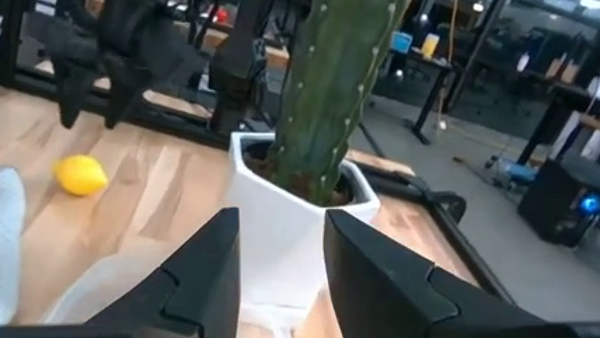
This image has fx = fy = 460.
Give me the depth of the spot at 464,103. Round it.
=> Estimated at 5.24 m.
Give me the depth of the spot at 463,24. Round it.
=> Estimated at 4.93 m.
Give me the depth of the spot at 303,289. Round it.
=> Estimated at 0.42 m.
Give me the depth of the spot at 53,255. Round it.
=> Estimated at 0.39 m.
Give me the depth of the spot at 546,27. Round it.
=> Estimated at 4.91 m.
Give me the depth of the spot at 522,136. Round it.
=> Estimated at 5.29 m.
